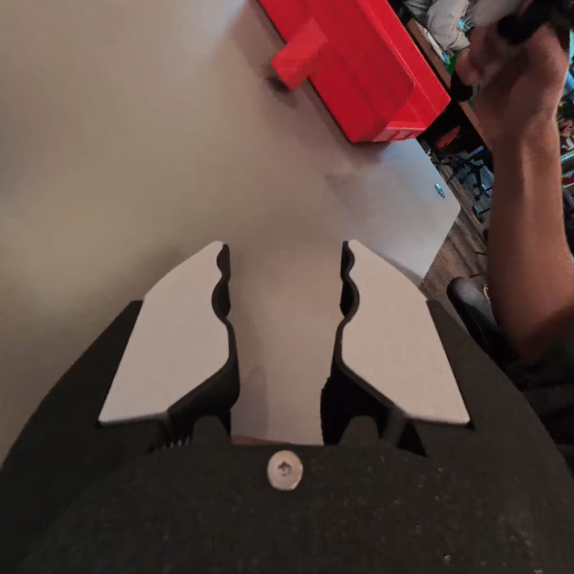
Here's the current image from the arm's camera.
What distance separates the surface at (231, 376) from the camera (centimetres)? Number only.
7.5

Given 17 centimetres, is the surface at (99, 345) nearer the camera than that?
yes

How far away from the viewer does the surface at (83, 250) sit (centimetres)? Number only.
15.0

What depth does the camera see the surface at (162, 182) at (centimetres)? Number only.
19.2

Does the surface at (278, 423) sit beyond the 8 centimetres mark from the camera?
yes

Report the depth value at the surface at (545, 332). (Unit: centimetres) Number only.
35.8

